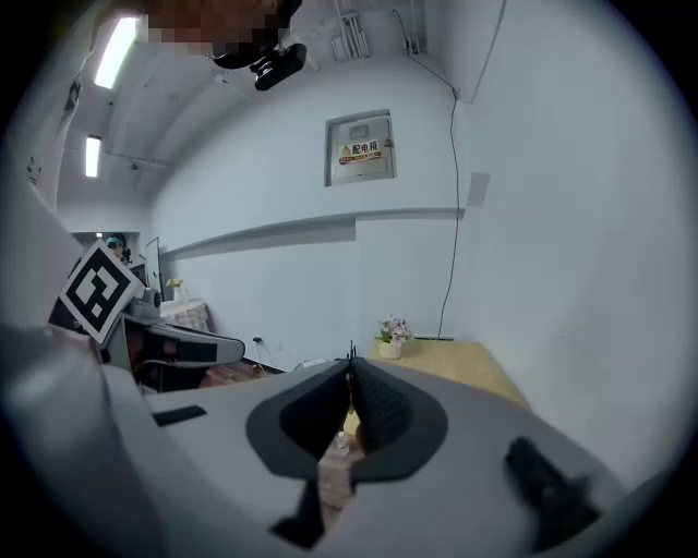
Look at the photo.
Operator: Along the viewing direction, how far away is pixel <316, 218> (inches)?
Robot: 42.7
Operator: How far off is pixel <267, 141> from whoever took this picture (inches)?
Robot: 44.3
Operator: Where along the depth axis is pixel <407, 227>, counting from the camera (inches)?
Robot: 36.6
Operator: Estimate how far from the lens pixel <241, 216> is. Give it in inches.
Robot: 50.3
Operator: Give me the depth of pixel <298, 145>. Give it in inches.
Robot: 41.0
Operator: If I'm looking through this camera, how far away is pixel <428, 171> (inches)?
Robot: 31.6
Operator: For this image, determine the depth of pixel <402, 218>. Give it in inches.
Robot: 36.6
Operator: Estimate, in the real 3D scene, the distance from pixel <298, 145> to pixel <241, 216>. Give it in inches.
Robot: 30.8
